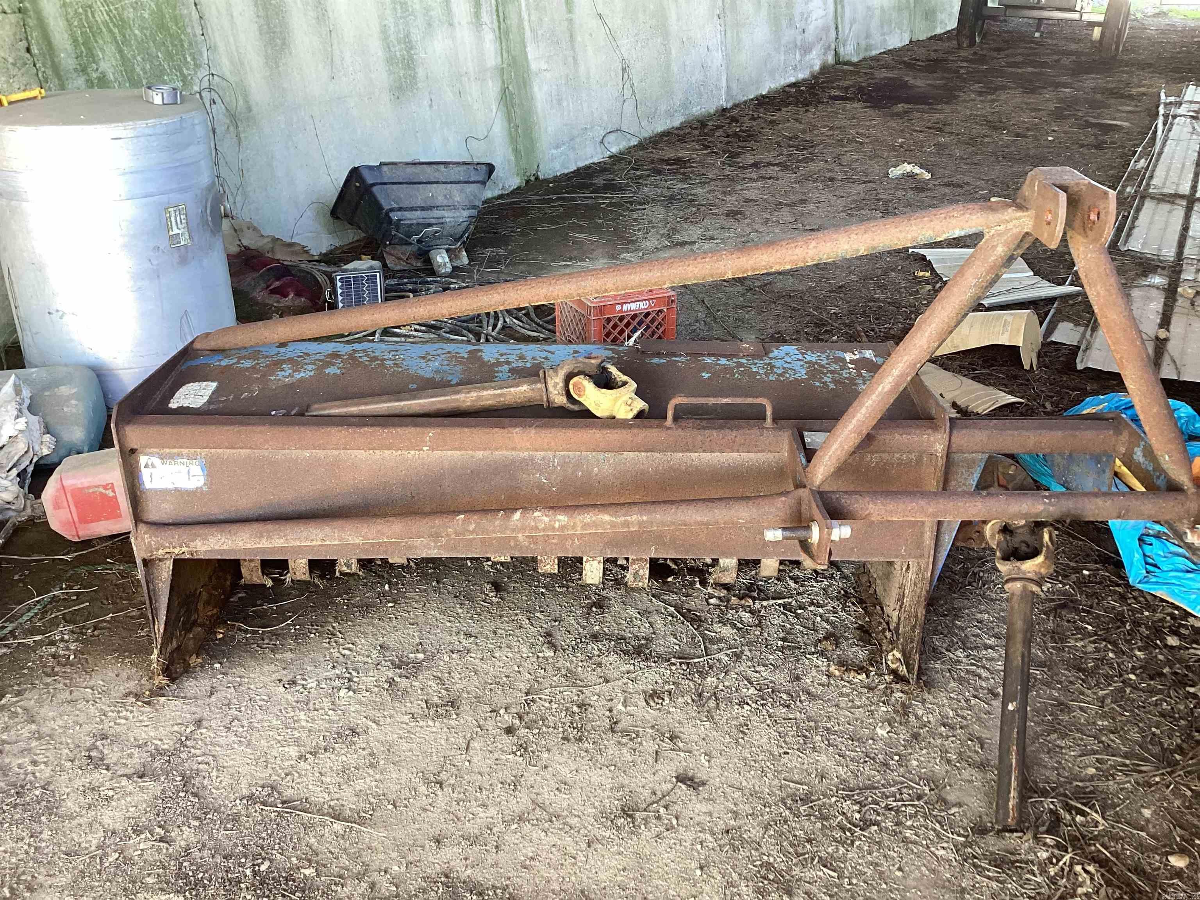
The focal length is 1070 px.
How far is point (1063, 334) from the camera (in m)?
4.205
